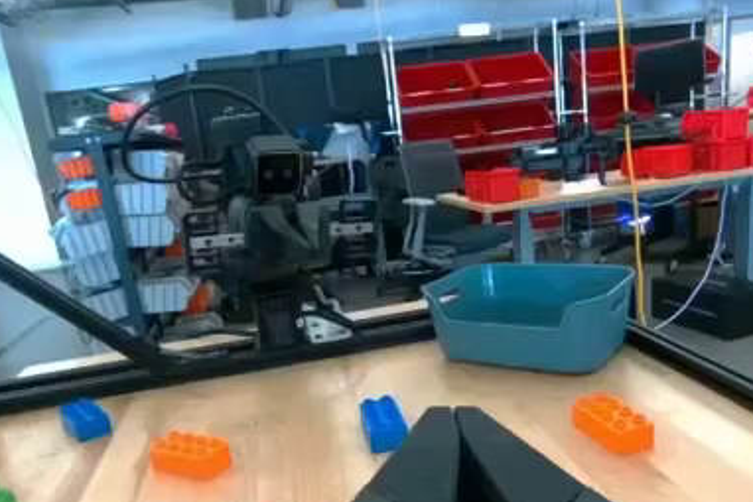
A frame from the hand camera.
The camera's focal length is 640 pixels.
Input: Which sideways direction should the gripper take to line up with the orange block at pixel (608, 420)?
1. left 2. right
Output: 2.
Input: Imagine sliding the orange block at pixel (608, 420) to where the blue block at pixel (383, 424) is: how far left/right, up/down and forward/back does it go, by the camera's axes?
1. right by 17.2cm; down by 0.8cm; forward by 3.3cm 2. left by 17.2cm; down by 0.8cm; forward by 3.3cm
Output: 2.
